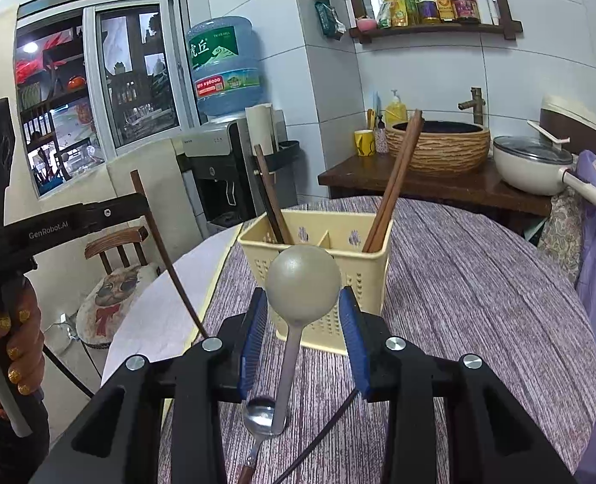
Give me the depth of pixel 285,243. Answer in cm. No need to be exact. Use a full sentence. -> The depth of pixel 285,243 is 30 centimeters.
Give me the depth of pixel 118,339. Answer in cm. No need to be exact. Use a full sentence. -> The depth of pixel 118,339 is 35 centimeters.
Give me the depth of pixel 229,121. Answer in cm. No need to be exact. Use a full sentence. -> The depth of pixel 229,121 is 78 centimeters.
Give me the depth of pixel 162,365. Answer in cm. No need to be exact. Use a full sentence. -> The depth of pixel 162,365 is 7 centimeters.
